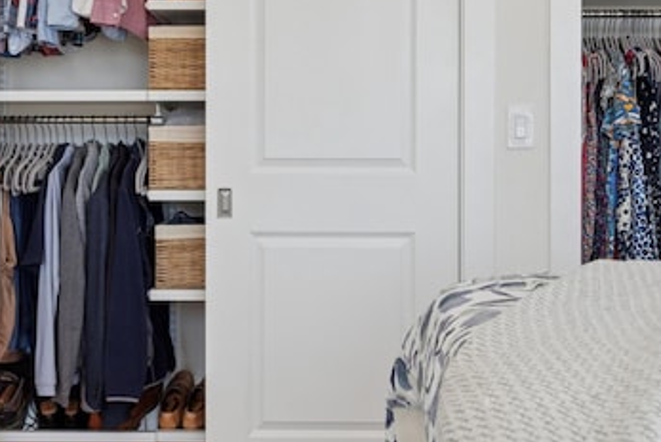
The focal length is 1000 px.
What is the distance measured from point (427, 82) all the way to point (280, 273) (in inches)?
26.7

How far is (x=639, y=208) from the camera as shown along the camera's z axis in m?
2.94

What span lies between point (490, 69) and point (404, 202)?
0.44 metres

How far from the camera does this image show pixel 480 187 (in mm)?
2785

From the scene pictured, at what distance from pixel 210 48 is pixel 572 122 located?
3.39 feet

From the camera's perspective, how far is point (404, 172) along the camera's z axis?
282 centimetres

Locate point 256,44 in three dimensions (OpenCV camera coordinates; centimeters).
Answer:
(-21, -50, 281)

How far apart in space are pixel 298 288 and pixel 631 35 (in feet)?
4.68

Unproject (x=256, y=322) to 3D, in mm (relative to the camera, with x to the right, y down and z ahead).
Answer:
(-209, 286, 2872)

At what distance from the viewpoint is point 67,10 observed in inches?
120

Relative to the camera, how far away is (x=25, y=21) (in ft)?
10.0

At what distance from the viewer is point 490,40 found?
108 inches

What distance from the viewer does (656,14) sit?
3.18 meters

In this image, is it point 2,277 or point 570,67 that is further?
point 2,277

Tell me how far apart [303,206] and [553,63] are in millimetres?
802

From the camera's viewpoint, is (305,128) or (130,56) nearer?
(305,128)

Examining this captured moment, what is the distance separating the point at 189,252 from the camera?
3.09m

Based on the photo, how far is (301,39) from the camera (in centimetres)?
279

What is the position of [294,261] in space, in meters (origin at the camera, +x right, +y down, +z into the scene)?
(-0.10, 0.11, 2.85)

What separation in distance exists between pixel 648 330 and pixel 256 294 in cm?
179
